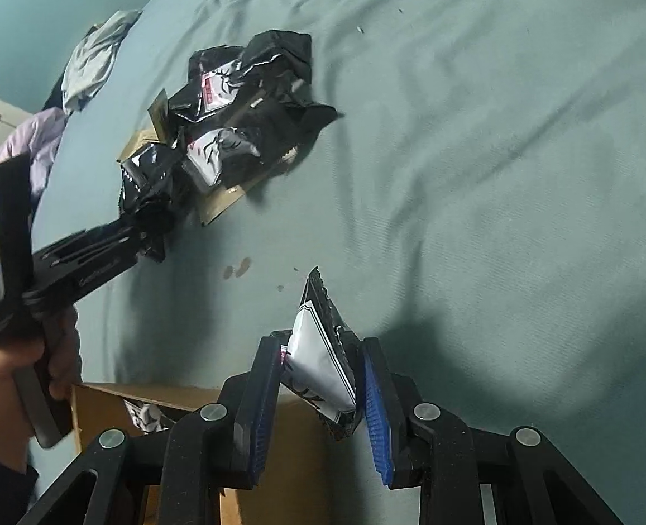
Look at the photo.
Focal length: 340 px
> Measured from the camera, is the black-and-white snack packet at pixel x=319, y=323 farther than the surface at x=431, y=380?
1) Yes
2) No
2) No
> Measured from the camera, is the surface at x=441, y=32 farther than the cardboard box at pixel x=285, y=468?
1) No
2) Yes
2) Yes
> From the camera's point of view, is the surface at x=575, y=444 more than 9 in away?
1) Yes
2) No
2) No
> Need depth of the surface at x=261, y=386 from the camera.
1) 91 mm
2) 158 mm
1) 91 mm
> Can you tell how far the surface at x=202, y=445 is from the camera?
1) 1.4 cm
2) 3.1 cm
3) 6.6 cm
3) 6.6 cm
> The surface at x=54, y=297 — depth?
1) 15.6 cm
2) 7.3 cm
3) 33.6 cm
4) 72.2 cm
1) 15.6 cm
